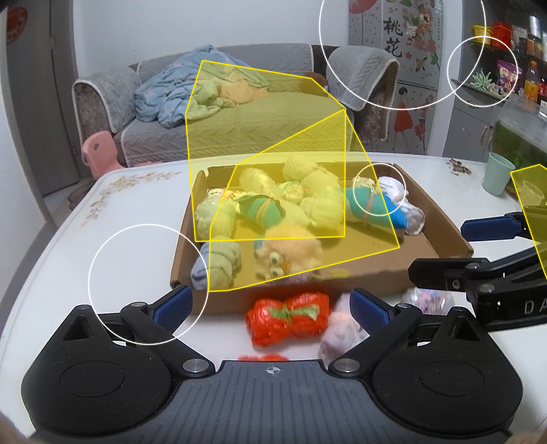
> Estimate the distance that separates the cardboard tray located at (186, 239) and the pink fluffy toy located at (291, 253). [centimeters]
10.8
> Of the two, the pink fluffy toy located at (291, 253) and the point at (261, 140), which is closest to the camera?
pink fluffy toy located at (291, 253)
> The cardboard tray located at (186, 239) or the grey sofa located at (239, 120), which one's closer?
cardboard tray
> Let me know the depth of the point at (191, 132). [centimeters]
107.2
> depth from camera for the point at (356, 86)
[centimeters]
102.5
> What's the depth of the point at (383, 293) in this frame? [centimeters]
24.5
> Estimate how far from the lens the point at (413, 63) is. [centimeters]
112.2
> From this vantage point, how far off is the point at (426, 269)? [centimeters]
13.1
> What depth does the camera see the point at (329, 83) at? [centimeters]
131.7
